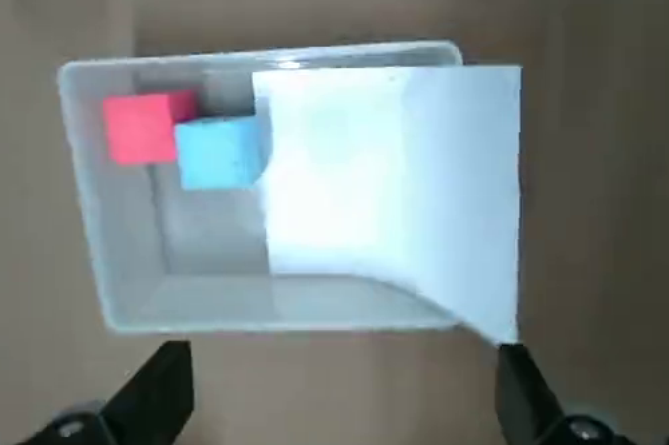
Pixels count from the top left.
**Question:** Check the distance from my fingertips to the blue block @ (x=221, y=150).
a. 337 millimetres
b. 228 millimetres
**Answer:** a.

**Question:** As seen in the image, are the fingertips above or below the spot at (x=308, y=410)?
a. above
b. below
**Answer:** a.

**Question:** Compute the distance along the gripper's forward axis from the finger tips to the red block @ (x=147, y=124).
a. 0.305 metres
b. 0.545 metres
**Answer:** a.

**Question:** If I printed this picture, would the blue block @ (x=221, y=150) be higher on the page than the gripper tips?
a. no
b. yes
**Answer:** b.

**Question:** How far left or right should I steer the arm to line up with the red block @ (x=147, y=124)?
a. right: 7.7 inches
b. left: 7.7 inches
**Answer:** b.

